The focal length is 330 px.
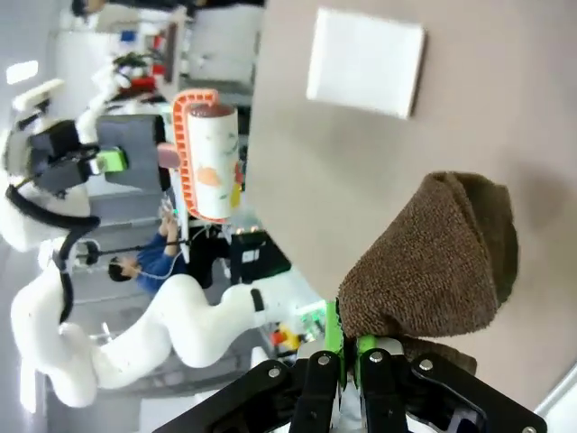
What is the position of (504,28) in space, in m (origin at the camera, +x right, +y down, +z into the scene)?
(0.198, -0.178, 0.208)

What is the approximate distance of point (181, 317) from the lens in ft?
2.152

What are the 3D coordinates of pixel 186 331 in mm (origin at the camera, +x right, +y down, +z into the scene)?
(-202, 218, 639)

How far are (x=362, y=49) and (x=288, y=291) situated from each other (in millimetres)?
574

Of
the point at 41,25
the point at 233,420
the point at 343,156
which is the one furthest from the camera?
the point at 41,25

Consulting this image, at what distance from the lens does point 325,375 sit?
9.4 centimetres

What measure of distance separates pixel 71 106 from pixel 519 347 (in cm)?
589.8

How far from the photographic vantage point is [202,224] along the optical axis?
87.86 inches

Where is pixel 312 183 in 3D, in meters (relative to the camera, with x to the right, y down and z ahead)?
(0.047, -0.070, 0.537)

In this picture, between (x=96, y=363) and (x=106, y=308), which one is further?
(x=106, y=308)

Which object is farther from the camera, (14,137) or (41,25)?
(41,25)

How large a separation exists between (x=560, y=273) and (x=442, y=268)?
201 millimetres

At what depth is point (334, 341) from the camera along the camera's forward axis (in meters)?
0.113

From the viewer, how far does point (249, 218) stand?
2.349m

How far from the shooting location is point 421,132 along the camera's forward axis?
0.324 m

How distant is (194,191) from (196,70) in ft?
9.998

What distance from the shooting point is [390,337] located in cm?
11.0

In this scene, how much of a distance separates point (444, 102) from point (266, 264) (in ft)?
6.324

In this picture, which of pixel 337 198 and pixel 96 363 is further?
pixel 96 363

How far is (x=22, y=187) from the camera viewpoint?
1.019 ft

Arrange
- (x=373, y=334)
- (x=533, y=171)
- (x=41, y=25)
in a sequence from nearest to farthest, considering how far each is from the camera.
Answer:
(x=373, y=334), (x=533, y=171), (x=41, y=25)

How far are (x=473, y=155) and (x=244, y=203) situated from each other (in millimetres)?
2043

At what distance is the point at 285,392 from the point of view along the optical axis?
0.093 m
